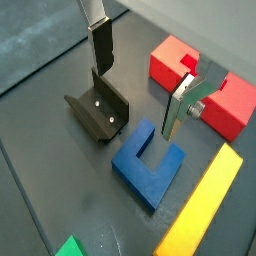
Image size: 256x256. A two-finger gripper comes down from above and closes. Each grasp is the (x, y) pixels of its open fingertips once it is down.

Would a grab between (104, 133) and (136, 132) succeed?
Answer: No

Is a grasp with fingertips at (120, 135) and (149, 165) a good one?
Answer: Yes

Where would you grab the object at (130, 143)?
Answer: [[118, 185], [145, 163]]

